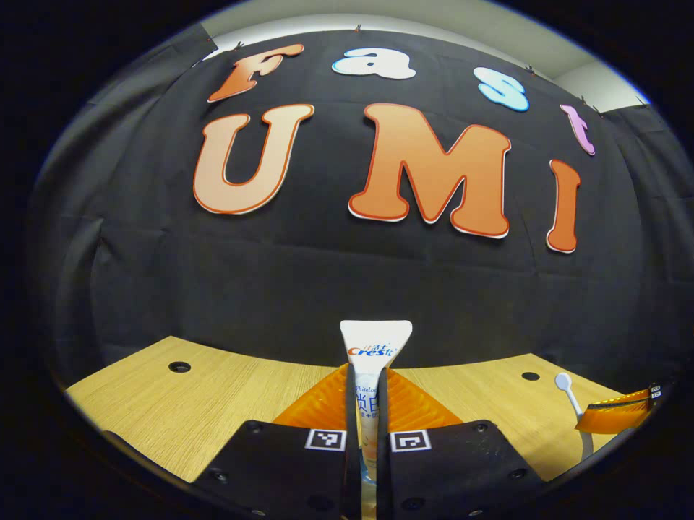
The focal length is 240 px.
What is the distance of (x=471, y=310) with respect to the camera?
490 mm

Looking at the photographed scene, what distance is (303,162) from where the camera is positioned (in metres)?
0.469

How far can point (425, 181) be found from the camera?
459 millimetres

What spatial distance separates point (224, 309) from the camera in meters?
0.501

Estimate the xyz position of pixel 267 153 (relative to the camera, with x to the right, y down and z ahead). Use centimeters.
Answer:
(-18.9, -28.3, 46.8)

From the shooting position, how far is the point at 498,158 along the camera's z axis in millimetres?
452

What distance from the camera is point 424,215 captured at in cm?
46.5

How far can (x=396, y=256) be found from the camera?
48.2 centimetres

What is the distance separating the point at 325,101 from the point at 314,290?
1.748ft

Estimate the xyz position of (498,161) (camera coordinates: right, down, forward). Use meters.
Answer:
(0.386, -0.295, 0.453)

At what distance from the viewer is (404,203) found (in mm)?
466

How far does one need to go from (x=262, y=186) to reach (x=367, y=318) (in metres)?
0.412

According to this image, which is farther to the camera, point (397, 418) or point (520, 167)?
point (520, 167)

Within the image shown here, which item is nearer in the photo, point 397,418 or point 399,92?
point 397,418

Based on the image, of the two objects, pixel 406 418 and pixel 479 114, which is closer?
pixel 406 418

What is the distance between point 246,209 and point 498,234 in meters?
0.594

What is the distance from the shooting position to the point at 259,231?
1.586 ft

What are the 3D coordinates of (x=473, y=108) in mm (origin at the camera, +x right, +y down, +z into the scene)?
(351, -498, 447)

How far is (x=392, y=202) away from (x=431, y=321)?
316mm

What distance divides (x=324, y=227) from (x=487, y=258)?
1.280 ft

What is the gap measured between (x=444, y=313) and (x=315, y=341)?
30.9 centimetres
